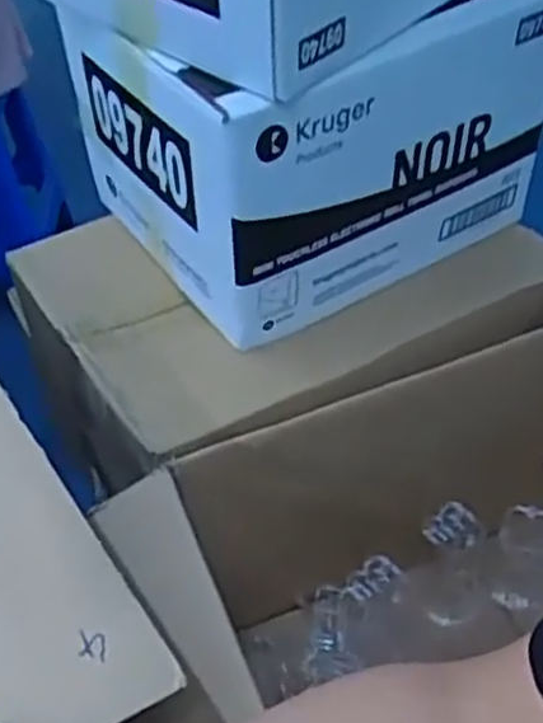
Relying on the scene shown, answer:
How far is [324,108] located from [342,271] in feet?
0.606

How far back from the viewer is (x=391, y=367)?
2.721 feet

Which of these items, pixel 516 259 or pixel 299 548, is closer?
pixel 299 548

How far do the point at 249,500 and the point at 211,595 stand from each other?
0.173 meters

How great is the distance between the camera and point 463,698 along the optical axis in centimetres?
37.6

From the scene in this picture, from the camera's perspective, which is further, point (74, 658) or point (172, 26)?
point (172, 26)

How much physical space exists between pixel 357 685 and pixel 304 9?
0.633 m

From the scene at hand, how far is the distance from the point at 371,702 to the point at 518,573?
61.7 centimetres

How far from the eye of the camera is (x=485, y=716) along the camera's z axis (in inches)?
14.51

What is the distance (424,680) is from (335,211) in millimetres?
503

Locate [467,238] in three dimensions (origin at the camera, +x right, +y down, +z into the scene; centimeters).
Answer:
(20.5, -12.8, 94.7)

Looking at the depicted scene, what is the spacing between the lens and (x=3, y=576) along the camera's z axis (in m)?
0.503

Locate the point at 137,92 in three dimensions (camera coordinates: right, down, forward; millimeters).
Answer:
(-121, -242, 801)

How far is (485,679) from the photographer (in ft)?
1.254

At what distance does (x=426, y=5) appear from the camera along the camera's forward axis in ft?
2.697

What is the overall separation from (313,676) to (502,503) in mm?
296

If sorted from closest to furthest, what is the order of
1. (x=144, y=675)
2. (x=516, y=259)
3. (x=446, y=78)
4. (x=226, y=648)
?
(x=144, y=675) < (x=226, y=648) < (x=446, y=78) < (x=516, y=259)

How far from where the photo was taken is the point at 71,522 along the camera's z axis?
0.525 meters

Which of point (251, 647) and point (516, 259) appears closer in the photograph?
point (251, 647)

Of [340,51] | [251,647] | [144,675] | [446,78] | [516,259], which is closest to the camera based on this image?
[144,675]

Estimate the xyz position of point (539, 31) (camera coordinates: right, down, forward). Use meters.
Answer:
(0.243, -0.300, 0.841)

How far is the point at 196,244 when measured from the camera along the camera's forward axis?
0.822m

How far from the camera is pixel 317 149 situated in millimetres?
745
